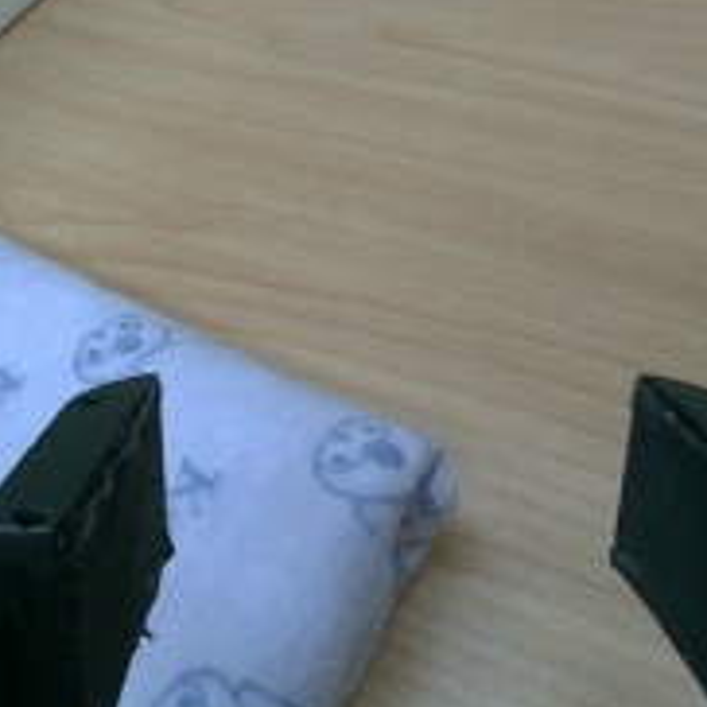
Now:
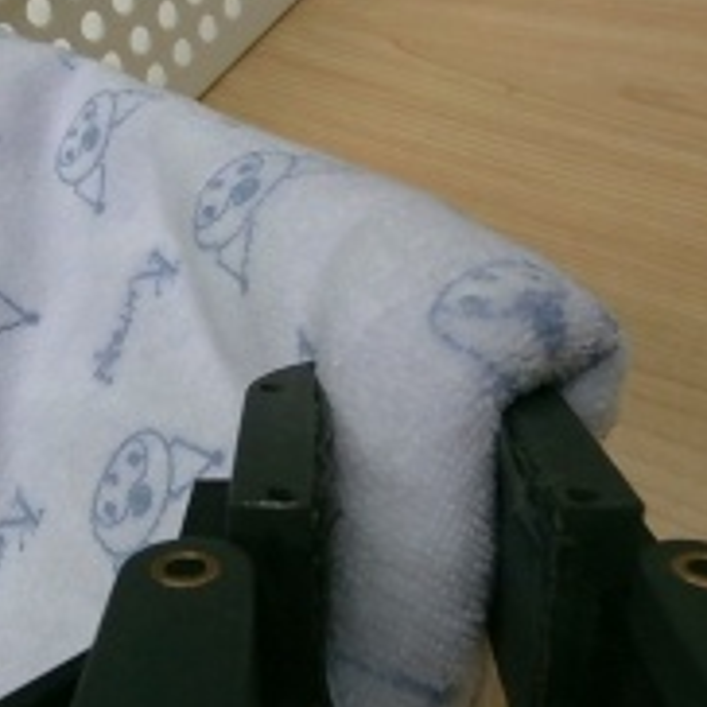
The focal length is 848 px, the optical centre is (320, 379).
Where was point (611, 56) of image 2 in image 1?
[374, 3]
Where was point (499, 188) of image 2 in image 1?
[253, 137]
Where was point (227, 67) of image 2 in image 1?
out of view
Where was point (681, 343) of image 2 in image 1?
[422, 276]
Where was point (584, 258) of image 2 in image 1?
[332, 199]
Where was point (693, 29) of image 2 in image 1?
out of view
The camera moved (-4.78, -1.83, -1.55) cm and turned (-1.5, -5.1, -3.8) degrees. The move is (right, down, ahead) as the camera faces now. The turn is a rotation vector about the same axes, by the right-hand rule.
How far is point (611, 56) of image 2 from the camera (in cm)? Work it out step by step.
Same point in image 1: (374, 3)
Lens distortion: small
With the camera's turn undone = (374, 3) rotated by (1.5, 5.1, 3.8) degrees = (478, -21)
Shift in x = 478 − 611 = -133 px
Pixels from centre = 478 − 320 = 158 px
Depth = (focal length × move right − pixels from centre × move ahead) ÷ shift = (848 × (-4.78) − 158 × (-1.55)) ÷ (-133) = (-4053.44 − (-244.9)) ÷ (-133) = -3808.54 ÷ (-133) = 28.6 cm
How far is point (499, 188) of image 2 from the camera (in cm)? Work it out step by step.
Same point in image 1: (253, 137)
Lens distortion: small
With the camera's turn undone = (253, 137) rotated by (1.5, 5.1, 3.8) degrees = (345, 112)
Shift in x = 345 − 499 = -154 px
Pixels from centre = 345 − 320 = 25 px
Depth = (focal length × move right − pixels from centre × move ahead) ÷ shift = (848 × (-4.78) − 25 × (-1.55)) ÷ (-154) = (-4053.44 − (-38.75)) ÷ (-154) = -4014.69 ÷ (-154) = 26.1 cm
